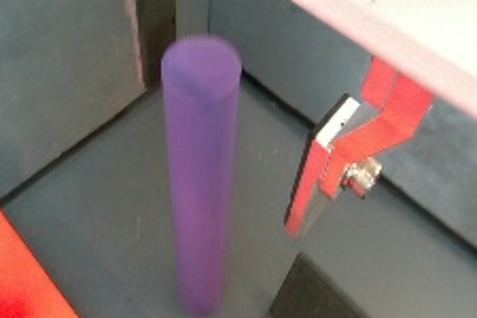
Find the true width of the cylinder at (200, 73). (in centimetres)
About 2.9 centimetres

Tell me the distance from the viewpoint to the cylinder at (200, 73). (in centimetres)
About 13.1 centimetres

